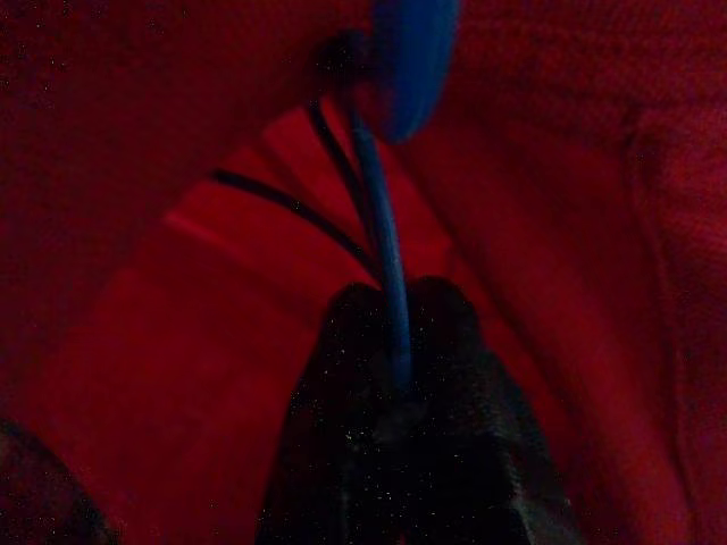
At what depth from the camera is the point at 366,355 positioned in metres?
0.068

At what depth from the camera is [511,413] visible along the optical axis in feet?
0.204

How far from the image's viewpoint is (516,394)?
2.65 inches

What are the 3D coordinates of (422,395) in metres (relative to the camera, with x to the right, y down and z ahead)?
(0.009, 0.019, 0.067)

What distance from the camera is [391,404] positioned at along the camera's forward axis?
65 millimetres

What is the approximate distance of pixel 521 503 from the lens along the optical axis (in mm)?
52

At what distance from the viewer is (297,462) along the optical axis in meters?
0.060

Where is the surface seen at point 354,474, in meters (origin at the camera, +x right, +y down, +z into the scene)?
(-0.001, 0.025, 0.056)

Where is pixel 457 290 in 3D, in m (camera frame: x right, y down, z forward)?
(0.016, 0.004, 0.081)

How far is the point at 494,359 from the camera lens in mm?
70

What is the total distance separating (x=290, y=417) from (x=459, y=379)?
25 mm

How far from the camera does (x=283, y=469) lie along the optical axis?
61 millimetres

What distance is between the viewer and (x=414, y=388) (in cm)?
6.9

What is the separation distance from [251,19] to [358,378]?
1.86 inches

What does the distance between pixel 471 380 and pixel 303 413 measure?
24 millimetres
